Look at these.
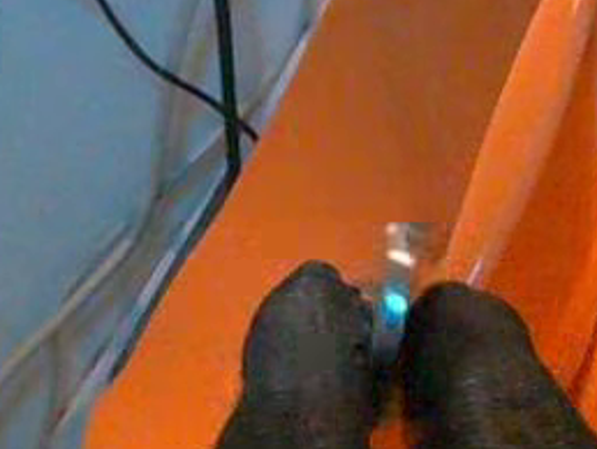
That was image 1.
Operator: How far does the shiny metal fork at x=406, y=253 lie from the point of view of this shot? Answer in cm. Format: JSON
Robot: {"result_cm": 9.7}
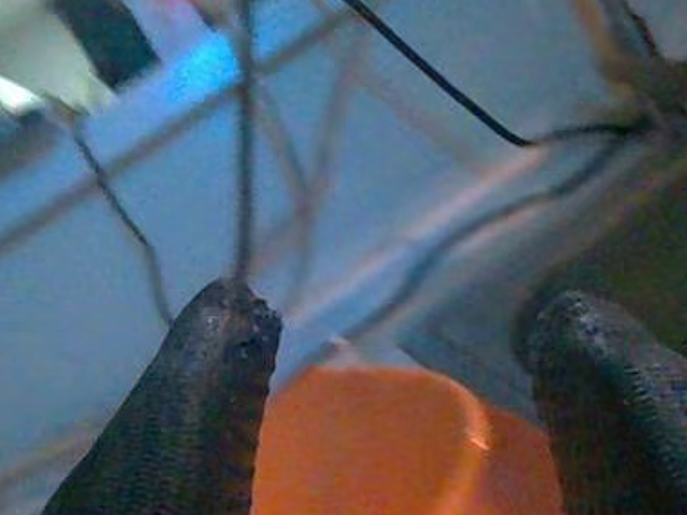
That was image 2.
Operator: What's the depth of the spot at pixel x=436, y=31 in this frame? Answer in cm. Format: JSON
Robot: {"result_cm": 52.7}
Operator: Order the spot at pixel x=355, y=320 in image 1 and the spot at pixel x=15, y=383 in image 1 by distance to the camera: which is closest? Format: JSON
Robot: {"result": "spot at pixel x=355, y=320 in image 1"}
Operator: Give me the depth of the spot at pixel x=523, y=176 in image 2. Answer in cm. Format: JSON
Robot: {"result_cm": 54.6}
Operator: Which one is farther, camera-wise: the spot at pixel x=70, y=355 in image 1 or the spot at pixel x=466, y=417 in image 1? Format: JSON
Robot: {"result": "spot at pixel x=70, y=355 in image 1"}
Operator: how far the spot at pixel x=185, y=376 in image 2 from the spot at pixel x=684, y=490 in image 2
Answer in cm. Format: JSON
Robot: {"result_cm": 4.8}
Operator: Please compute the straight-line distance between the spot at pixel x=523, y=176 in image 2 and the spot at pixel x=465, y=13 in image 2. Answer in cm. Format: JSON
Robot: {"result_cm": 12.6}
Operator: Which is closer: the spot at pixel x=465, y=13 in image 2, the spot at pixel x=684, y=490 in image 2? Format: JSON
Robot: {"result": "spot at pixel x=684, y=490 in image 2"}
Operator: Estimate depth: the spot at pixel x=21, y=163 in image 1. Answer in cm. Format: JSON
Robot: {"result_cm": 48.6}
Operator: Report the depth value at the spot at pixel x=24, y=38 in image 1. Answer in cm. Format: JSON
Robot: {"result_cm": 46.6}
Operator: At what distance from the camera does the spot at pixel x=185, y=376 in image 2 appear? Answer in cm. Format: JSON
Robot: {"result_cm": 7.6}
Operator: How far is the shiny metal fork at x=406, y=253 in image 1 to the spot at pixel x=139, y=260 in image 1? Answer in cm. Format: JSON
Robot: {"result_cm": 41.6}
